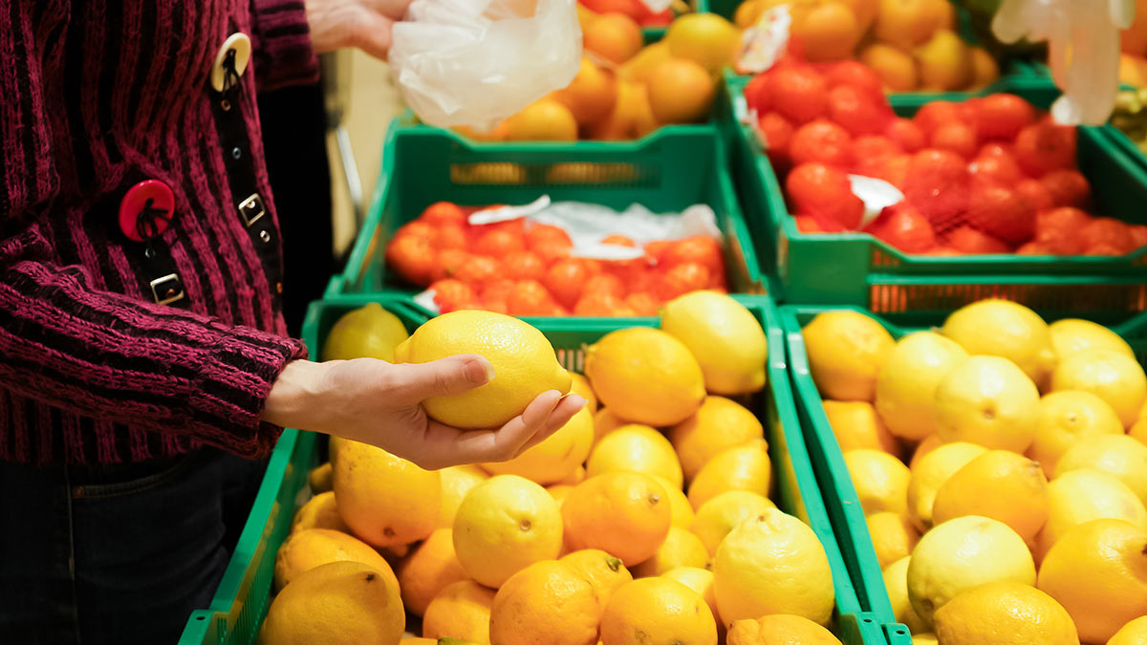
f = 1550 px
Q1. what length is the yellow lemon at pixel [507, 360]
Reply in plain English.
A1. Measured along its longest side, the yellow lemon at pixel [507, 360] is about 0.10 m.

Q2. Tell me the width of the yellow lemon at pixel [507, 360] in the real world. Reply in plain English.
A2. Edge to edge, the yellow lemon at pixel [507, 360] spans 0.07 m.

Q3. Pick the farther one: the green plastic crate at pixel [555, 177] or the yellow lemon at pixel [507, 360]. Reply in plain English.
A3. Between the green plastic crate at pixel [555, 177] and the yellow lemon at pixel [507, 360], the more distant from the lens is the green plastic crate.

